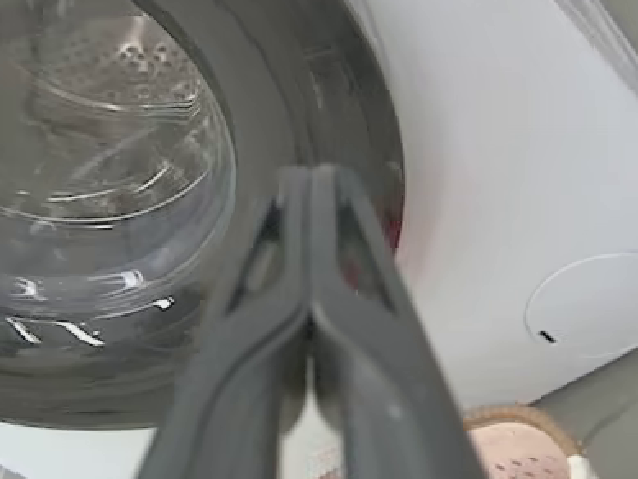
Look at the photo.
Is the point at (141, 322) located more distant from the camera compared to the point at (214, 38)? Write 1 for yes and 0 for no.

1

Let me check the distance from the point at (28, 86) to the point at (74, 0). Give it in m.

roughly 0.080 m

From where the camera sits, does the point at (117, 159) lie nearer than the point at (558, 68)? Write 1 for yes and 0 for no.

0

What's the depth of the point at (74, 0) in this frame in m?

Around 0.493 m.

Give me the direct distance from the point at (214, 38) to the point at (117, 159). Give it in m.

It comes to 0.208 m.

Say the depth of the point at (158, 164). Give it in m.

0.589 m, roughly.

